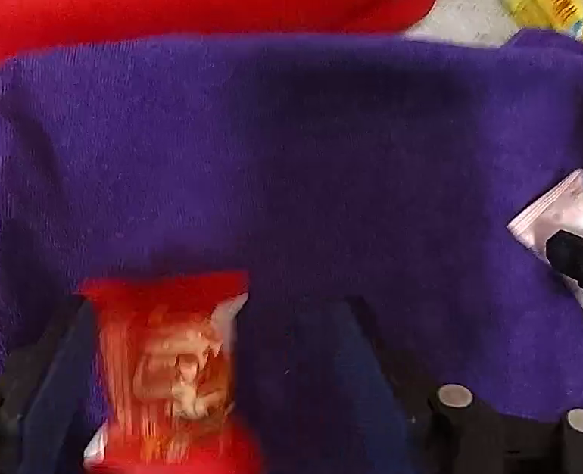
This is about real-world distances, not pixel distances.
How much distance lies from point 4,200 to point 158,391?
0.255 ft

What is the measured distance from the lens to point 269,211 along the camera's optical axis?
7.06 inches

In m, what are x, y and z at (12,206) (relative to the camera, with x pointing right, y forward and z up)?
(-0.089, 0.130, 0.008)

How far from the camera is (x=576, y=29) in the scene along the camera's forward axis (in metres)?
0.241

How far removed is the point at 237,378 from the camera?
0.515ft

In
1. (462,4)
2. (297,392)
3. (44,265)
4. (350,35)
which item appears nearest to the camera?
(44,265)

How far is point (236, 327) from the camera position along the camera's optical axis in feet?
0.534

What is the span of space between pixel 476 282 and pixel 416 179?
0.053 metres

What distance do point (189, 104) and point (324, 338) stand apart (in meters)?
0.101

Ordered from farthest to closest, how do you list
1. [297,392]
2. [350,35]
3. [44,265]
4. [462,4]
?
[462,4] → [350,35] → [297,392] → [44,265]

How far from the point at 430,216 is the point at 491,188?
0.042 m

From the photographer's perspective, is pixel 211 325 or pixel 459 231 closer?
pixel 211 325

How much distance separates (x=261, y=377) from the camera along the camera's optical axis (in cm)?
15.9

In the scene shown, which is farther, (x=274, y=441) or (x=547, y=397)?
(x=547, y=397)

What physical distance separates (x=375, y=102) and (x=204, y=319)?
0.393ft

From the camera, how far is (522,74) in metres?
0.219

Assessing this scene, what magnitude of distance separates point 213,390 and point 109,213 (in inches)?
2.92

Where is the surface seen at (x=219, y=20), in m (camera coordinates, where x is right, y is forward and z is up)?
(-0.028, 0.178, 0.090)

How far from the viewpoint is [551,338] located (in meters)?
0.196

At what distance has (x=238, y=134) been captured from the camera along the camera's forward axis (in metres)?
0.178

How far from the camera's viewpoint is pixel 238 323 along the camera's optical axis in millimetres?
163

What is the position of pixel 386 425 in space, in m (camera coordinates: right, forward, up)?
(0.019, 0.082, -0.036)

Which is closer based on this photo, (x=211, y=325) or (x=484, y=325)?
(x=211, y=325)
